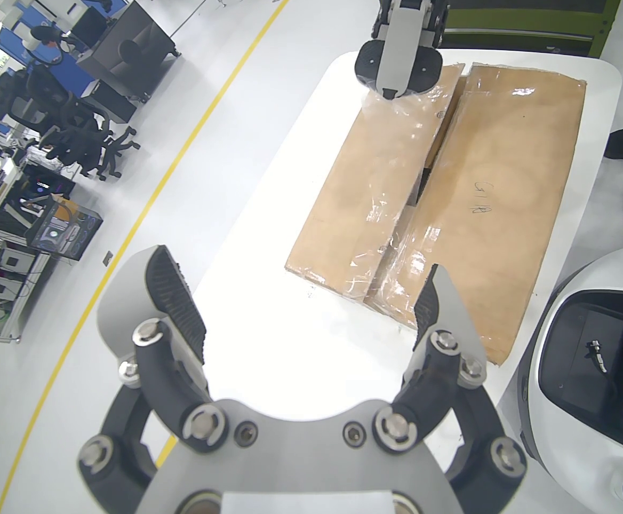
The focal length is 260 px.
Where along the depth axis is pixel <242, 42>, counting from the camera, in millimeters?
2292
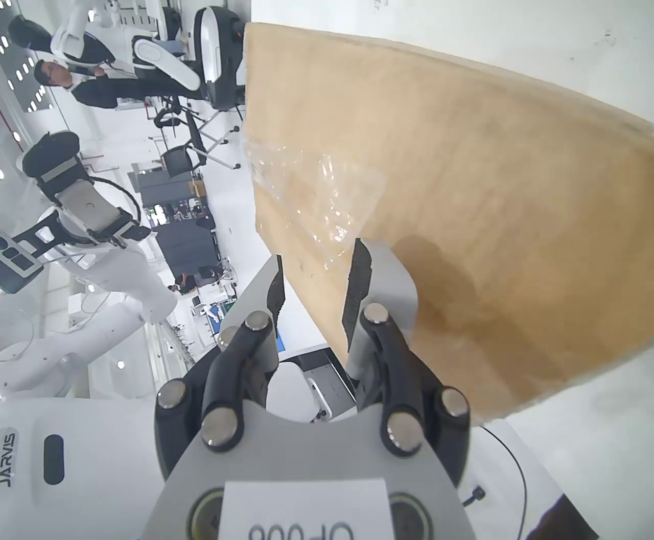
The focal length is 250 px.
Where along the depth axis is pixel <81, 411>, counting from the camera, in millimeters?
358
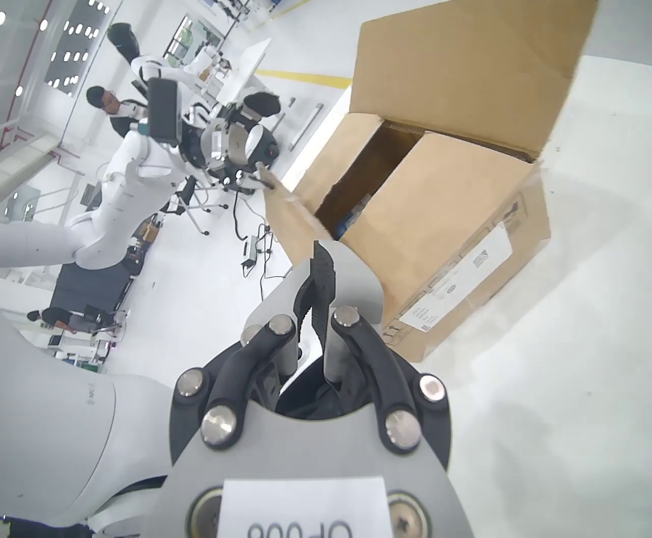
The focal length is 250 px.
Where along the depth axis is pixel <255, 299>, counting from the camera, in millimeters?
1821
